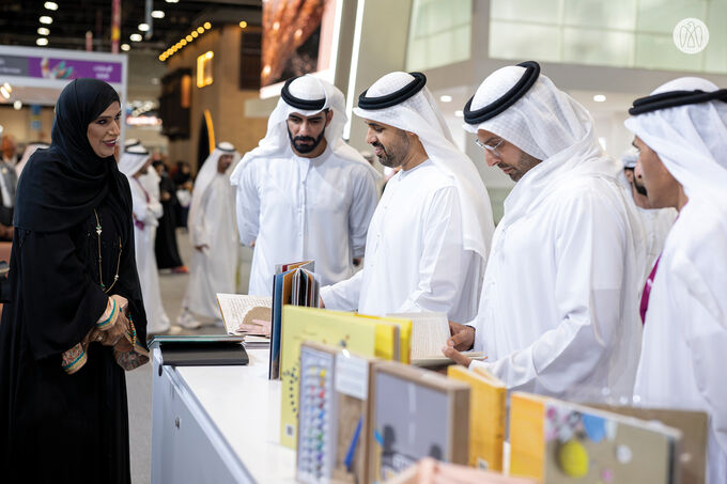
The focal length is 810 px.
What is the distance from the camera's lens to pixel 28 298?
8.44 ft

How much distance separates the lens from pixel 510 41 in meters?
6.67

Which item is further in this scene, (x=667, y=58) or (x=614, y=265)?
(x=667, y=58)

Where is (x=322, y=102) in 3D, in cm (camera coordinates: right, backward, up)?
(-20, -391, 67)

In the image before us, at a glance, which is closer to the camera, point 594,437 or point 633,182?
point 594,437

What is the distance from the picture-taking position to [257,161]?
4.27 meters

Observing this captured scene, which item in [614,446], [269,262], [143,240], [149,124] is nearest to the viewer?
[614,446]

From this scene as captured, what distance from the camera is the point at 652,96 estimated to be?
1782 millimetres

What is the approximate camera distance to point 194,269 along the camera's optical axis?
8.18 m

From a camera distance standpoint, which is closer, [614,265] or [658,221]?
[614,265]

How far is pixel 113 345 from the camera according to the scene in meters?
2.77

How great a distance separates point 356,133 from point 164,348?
14.1 ft

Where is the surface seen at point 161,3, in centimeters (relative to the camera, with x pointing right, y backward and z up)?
(-465, -1881, 551)

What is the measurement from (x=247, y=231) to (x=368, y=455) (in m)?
3.22

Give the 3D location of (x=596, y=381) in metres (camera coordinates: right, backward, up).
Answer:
(0.62, -2.19, -0.38)

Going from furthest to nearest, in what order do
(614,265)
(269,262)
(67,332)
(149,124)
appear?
(149,124)
(269,262)
(67,332)
(614,265)

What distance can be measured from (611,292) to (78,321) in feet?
5.28

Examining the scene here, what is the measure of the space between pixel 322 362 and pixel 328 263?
2.67m

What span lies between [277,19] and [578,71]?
335 cm

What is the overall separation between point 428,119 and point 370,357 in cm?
180

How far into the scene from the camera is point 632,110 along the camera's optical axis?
71.1 inches

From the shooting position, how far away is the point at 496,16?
6.59 m

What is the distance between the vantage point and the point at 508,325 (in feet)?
7.72
